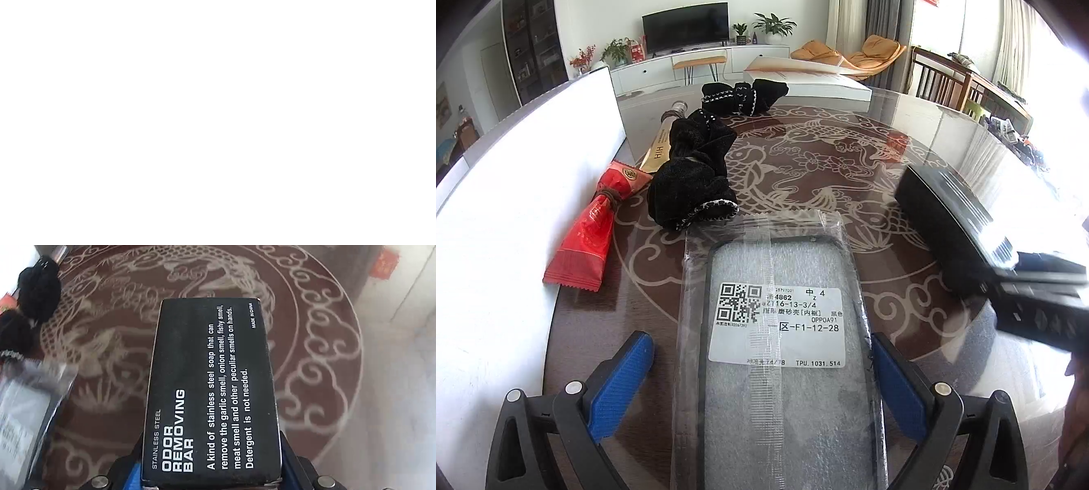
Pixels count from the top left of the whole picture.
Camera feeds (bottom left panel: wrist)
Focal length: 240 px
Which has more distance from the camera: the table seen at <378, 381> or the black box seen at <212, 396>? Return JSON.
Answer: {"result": "table"}
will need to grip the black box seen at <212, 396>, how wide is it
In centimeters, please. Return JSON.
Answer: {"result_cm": 5.7}
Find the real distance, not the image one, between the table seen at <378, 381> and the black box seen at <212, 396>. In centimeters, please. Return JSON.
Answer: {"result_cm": 12.4}
